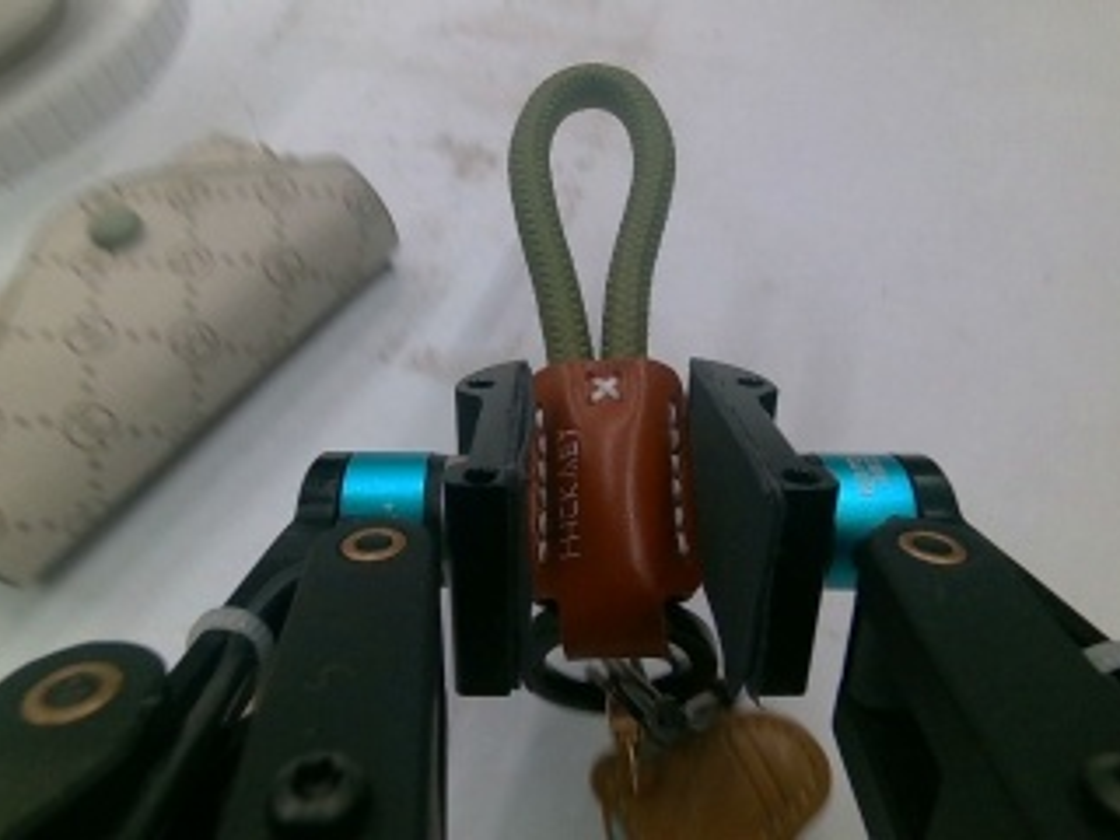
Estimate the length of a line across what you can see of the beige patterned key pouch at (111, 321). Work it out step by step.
Real size ≈ 5.2 cm
Endpoints: (35, 238), (205, 424)
Size in the image = √((205 - 35)² + (424 - 238)²) = 252 px
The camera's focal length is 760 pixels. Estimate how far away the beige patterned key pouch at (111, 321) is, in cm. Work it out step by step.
Depth = focal length · real size / size in the image = 760 · 5.2 / 252 = 15.7 cm
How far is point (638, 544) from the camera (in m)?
0.097
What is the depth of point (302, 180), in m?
0.169
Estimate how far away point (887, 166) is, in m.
0.199
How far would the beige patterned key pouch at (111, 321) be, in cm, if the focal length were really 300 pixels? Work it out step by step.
Depth = focal length · real size / size in the image = 300 · 5.2 / 252 = 6.2 cm
